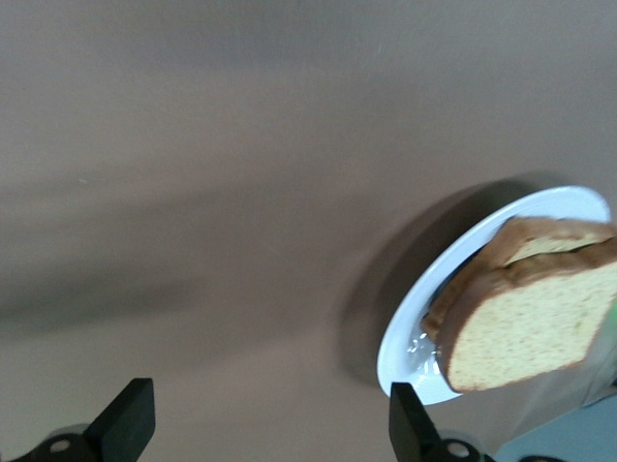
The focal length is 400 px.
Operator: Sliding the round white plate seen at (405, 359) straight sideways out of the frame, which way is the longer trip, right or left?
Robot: Left
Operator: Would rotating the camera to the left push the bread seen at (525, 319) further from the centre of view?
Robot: Yes
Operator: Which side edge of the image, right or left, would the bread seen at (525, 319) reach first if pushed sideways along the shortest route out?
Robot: Right
